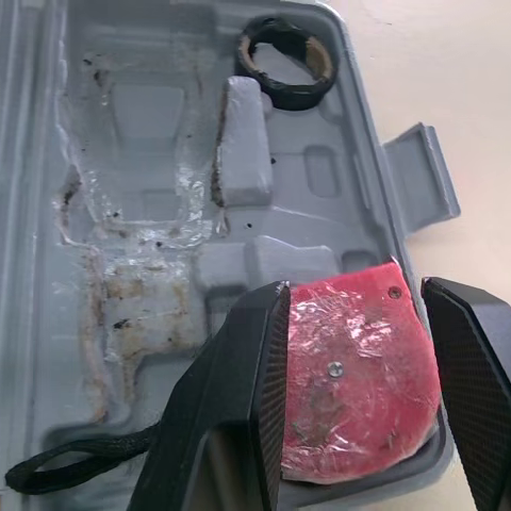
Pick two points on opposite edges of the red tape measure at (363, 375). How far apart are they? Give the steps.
Physical size ≈ 6.1 cm
Opposite edges: (358, 477), (369, 268)
Size in the image = √((369 - 358)² + (477 - 268)²) = 209 px
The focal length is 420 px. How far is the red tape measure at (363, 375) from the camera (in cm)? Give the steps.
Distance = focal length · physical size / size in the image = 420 · 6.1 / 209 = 12.3 cm
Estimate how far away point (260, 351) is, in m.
0.068
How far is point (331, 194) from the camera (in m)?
0.161
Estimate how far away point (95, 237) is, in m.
0.134
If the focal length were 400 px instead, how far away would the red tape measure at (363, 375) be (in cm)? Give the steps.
Distance = focal length · physical size / size in the image = 400 · 6.1 / 209 = 11.7 cm
